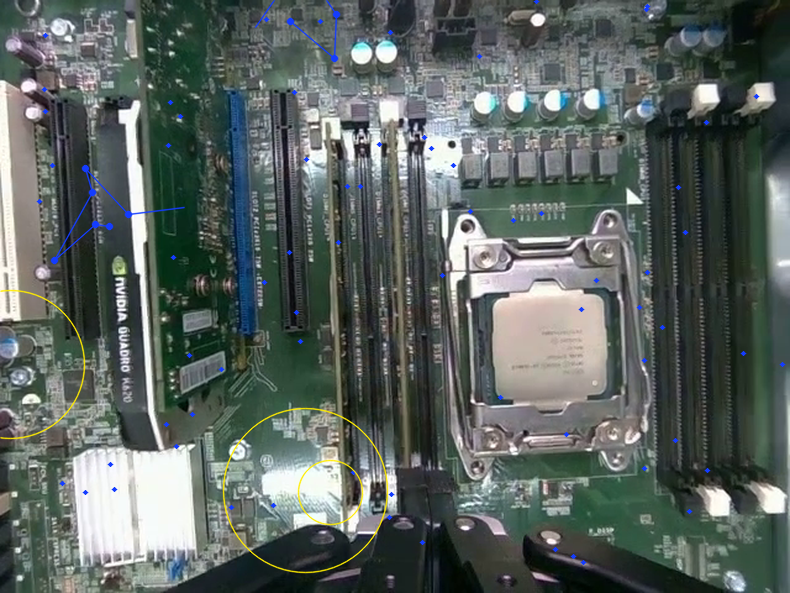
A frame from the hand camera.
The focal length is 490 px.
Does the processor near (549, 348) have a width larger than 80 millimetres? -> No.
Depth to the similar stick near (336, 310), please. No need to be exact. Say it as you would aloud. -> One hundred seventy-one millimetres.
